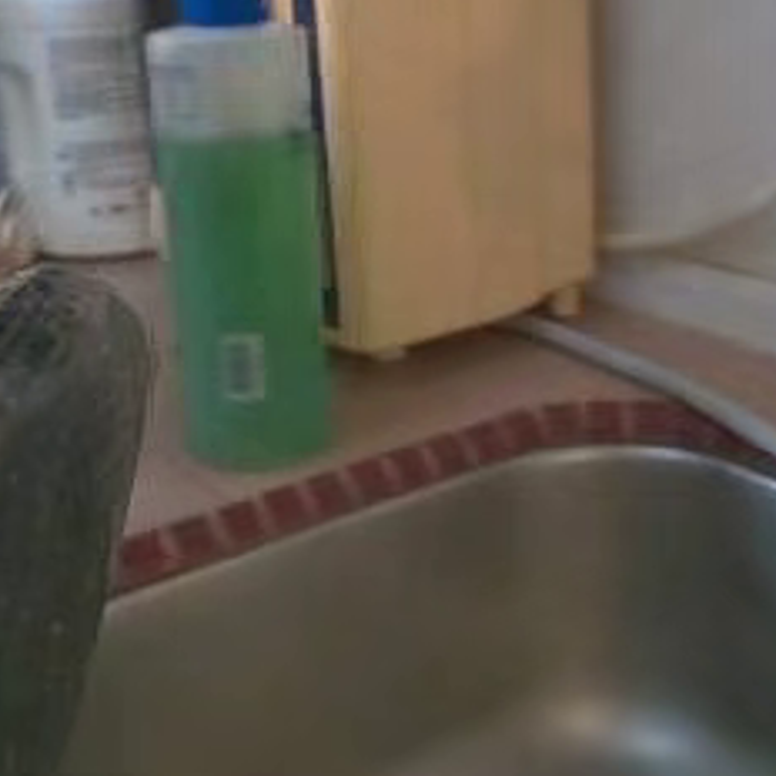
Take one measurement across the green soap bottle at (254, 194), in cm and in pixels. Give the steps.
Actual span ≈ 5.8 cm
Edge pixels: (163, 203), (316, 189)
Span in the image = √((316 − 163)² + (203 − 189)²) = 154 px
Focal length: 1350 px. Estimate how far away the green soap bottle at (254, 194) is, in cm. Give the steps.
Depth = focal length × actual span / span in the image = 1350 × 5.8 / 154 = 50.8 cm
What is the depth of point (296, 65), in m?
0.51
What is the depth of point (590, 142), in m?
0.67
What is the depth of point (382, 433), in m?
0.56
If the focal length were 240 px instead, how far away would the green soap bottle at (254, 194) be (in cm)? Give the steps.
Depth = focal length × actual span / span in the image = 240 × 5.8 / 154 = 9.0 cm
